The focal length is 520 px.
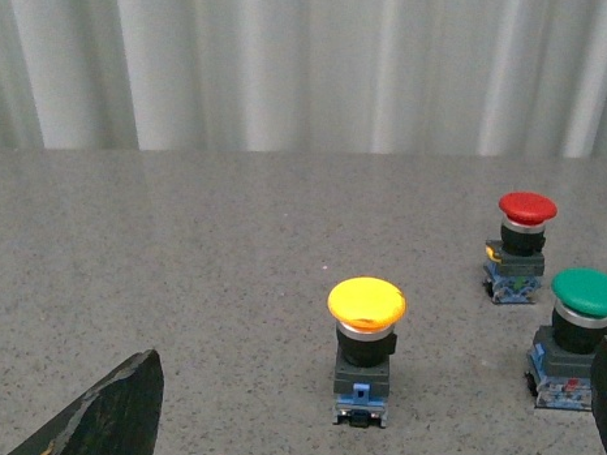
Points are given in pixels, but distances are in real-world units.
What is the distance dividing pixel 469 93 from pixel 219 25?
0.319 metres

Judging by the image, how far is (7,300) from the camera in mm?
388

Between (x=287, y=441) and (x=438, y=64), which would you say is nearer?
(x=287, y=441)

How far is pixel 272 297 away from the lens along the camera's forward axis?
388 millimetres

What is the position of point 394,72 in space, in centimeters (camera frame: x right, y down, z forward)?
(11.1, -18.9, 64.1)

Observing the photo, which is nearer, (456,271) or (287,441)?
(287,441)

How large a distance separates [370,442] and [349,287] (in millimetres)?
82

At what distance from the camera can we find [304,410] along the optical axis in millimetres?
288

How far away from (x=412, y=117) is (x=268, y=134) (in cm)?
18.6

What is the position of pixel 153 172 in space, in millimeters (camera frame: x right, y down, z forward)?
(-178, -65, 628)

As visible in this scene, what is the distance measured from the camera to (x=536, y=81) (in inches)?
25.44

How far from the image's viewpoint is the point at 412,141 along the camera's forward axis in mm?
683

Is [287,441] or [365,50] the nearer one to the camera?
[287,441]

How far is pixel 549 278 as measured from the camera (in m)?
0.410

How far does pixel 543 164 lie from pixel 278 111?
1.129ft

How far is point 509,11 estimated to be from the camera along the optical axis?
1.976ft

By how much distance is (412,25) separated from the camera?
62.0cm

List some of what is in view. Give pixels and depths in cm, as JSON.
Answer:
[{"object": "smaller red-capped button", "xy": [520, 245], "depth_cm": 35.9}, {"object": "green-capped button", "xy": [581, 338], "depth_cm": 26.1}]
